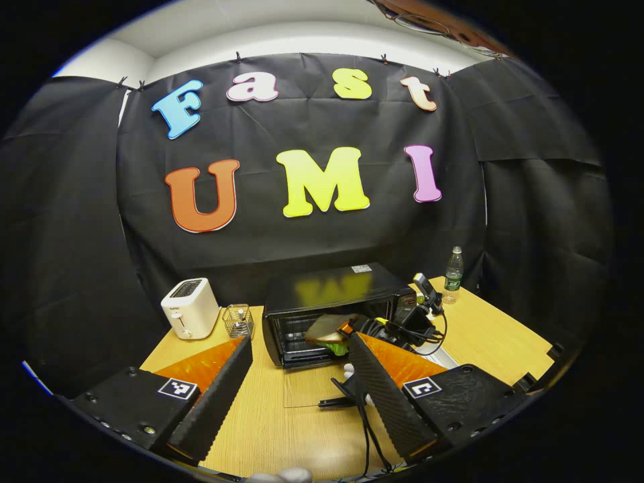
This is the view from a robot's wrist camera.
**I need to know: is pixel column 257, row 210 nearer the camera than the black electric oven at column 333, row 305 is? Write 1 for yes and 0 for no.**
0

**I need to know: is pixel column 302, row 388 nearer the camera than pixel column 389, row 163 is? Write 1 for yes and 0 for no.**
1

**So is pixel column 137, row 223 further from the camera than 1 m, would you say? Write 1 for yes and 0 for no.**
0

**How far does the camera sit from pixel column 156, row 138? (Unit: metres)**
0.59 m

